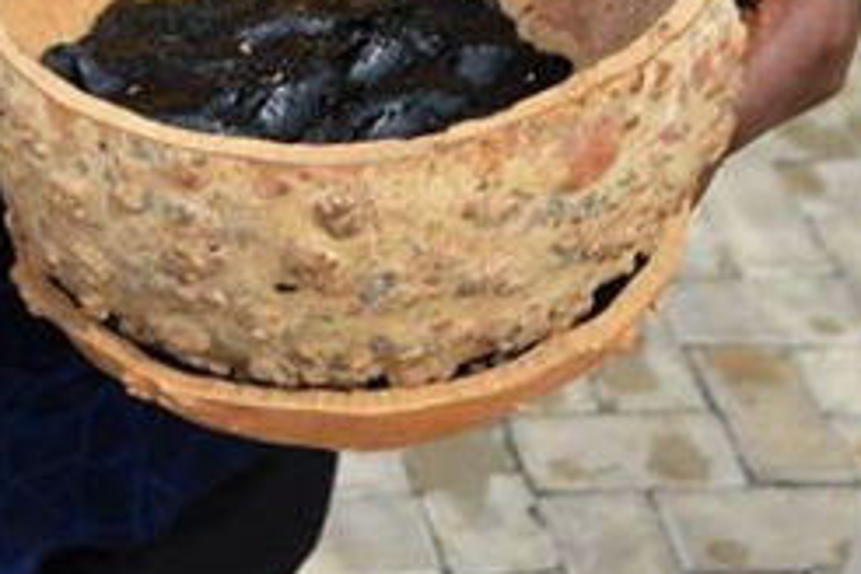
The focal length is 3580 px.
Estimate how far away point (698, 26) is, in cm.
98.3
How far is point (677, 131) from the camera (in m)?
0.986
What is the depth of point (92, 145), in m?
0.963
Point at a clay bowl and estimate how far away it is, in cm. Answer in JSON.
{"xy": [344, 208], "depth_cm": 94.7}
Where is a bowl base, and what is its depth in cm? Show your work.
Position in the image: (365, 407)
Edges: (43, 316), (631, 337)
Apparent span = √((631 - 43)² + (337 - 316)²) = 588 px
True span ≈ 16.4 cm
Distance from the camera = focal length · true span / apparent span = 3580 · 16.4 / 588 = 99.9 cm
